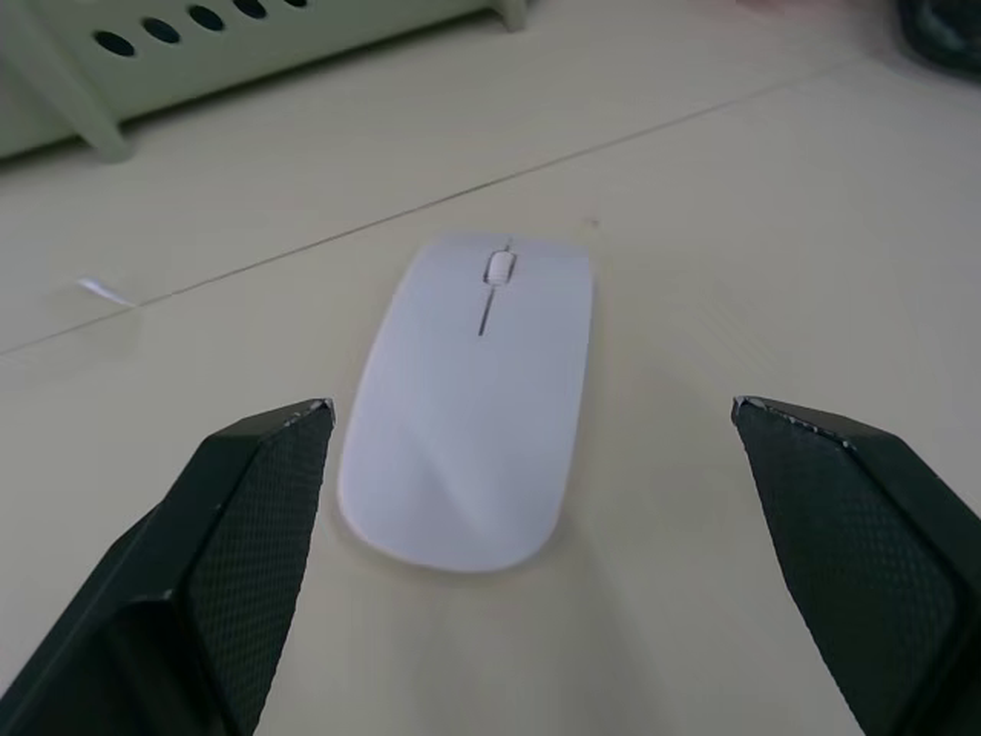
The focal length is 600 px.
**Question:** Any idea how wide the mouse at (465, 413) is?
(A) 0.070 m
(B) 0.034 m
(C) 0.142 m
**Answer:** (A) 0.070 m

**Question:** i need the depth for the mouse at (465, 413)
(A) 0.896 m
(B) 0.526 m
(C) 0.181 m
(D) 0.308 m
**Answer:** (C) 0.181 m

